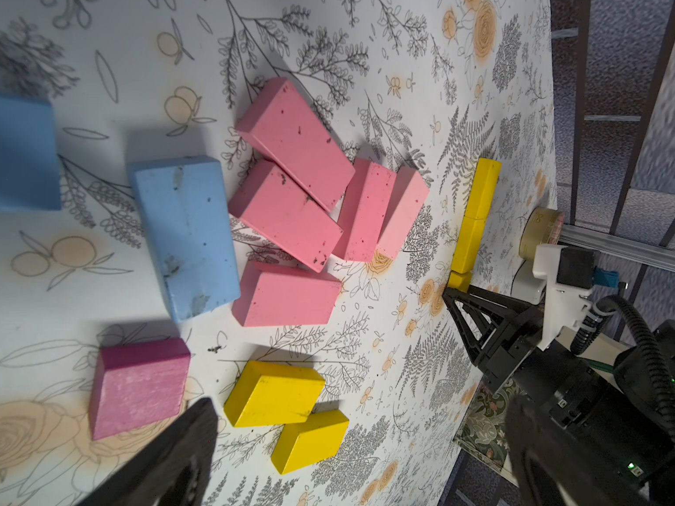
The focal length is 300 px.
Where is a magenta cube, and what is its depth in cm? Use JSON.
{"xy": [140, 385], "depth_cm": 11.9}
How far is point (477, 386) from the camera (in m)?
0.626
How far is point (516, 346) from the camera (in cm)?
27.8
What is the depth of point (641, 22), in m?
0.339
